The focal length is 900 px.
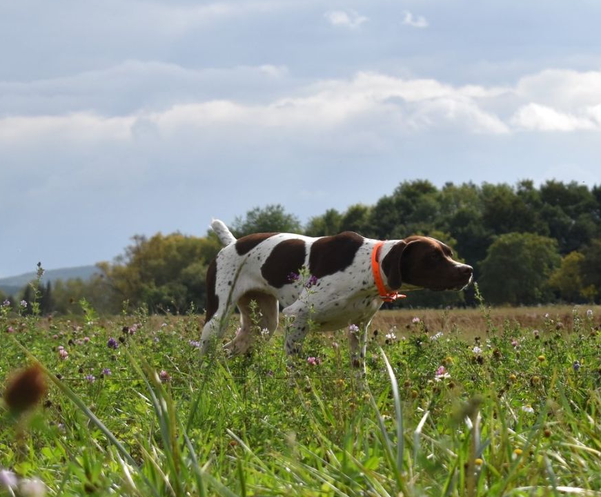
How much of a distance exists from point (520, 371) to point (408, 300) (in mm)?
46725

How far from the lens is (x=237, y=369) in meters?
7.28

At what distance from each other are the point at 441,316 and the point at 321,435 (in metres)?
10.4

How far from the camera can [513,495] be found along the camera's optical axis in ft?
9.61

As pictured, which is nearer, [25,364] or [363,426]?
[363,426]

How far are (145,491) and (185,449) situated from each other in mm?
664

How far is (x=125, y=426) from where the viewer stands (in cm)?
461

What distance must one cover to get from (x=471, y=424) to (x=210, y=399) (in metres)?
1.76

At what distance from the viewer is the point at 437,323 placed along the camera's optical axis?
41.1 ft

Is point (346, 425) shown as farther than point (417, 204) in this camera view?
No

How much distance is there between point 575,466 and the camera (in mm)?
3480

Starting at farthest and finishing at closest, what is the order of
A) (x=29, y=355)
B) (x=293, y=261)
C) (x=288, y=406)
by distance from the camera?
(x=293, y=261) → (x=288, y=406) → (x=29, y=355)

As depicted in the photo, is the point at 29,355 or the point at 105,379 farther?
the point at 105,379

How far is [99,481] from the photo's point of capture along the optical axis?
9.07ft

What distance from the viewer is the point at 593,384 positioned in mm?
5597

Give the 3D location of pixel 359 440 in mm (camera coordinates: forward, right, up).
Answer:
(3729, 243, -797)

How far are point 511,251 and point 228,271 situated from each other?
182 feet

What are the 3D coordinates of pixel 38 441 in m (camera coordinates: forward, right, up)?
(4.32, -1.26, -0.93)

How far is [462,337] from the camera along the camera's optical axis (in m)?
8.48

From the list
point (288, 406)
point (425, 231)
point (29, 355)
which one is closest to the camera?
point (29, 355)

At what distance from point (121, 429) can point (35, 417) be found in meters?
3.39

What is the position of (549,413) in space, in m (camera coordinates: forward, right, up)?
(4.94, 1.36, -0.90)

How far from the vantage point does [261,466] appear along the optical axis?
140 inches
